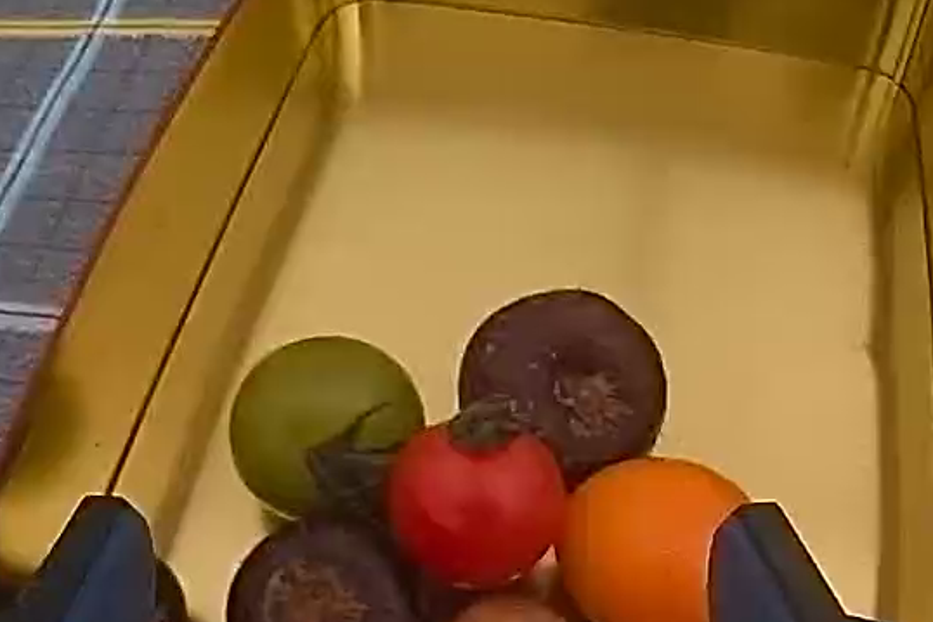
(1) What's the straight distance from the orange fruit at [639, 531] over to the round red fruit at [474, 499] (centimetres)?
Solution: ~2.9 cm
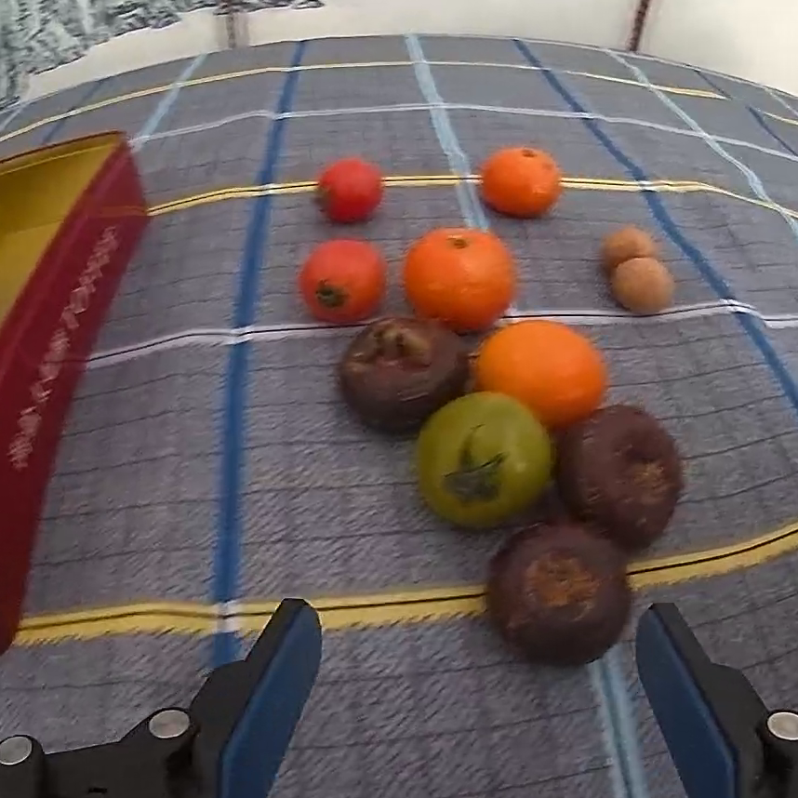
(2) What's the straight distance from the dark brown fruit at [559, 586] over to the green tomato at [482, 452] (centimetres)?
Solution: ~3.8 cm
